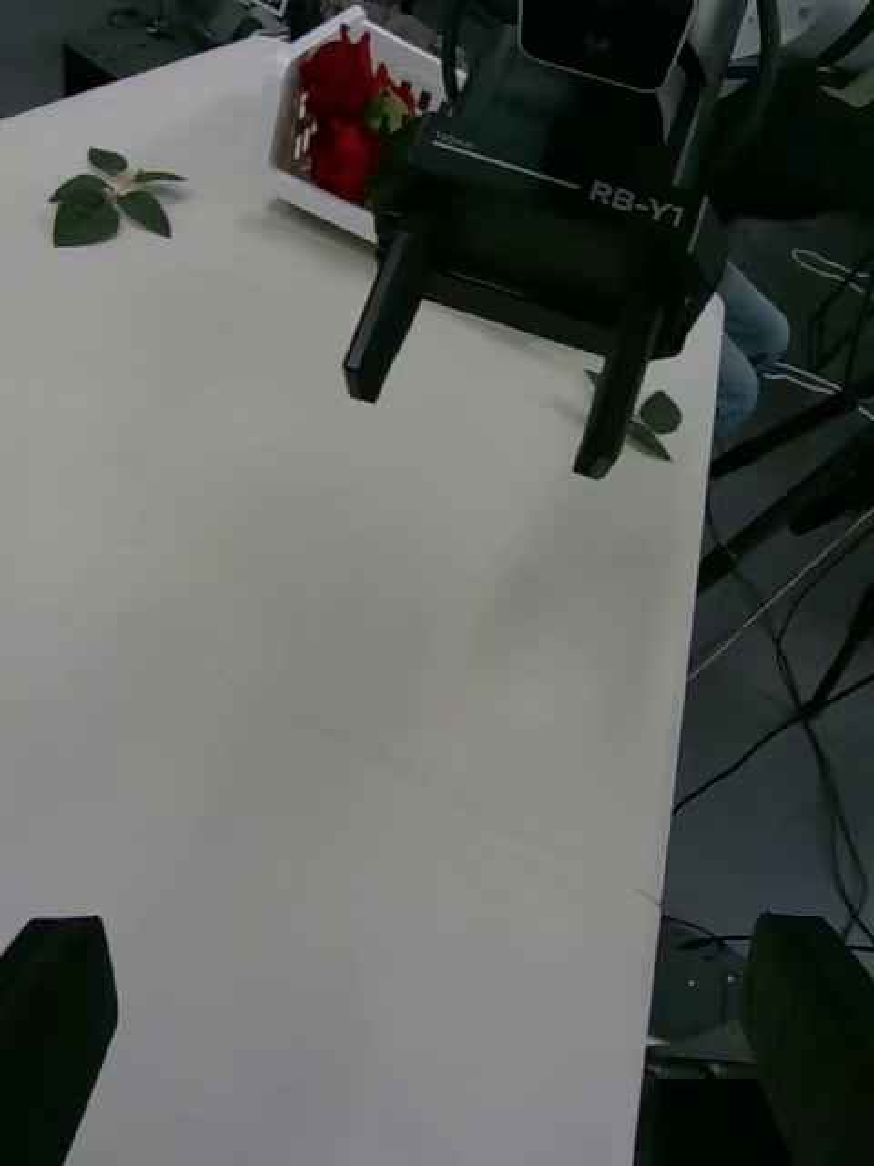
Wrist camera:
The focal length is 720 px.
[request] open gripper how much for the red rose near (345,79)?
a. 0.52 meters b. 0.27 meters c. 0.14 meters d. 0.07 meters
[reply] d. 0.07 meters
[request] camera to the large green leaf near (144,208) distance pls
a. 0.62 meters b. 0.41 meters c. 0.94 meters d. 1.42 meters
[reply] a. 0.62 meters
